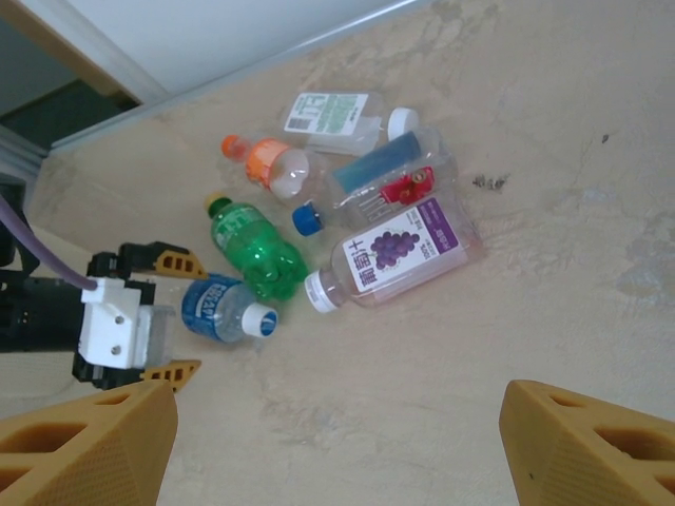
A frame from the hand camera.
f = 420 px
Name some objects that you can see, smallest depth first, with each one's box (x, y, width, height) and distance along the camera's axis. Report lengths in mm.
grape juice bottle: [305, 192, 178, 121]; 347 mm
clear bottle white cap: [305, 271, 33, 42]; 376 mm
grape juice bottle: [292, 126, 165, 110]; 388 mm
clear bottle white cap: [242, 303, 36, 35]; 390 mm
grape juice bottle: [181, 274, 96, 70]; 396 mm
green plastic bottle: [205, 193, 103, 107]; 396 mm
clear bottle white cap: [387, 108, 33, 33]; 407 mm
clear bottle blue cap: [292, 202, 32, 34]; 414 mm
grape juice bottle: [282, 92, 137, 65]; 438 mm
grape juice bottle: [221, 135, 107, 73]; 447 mm

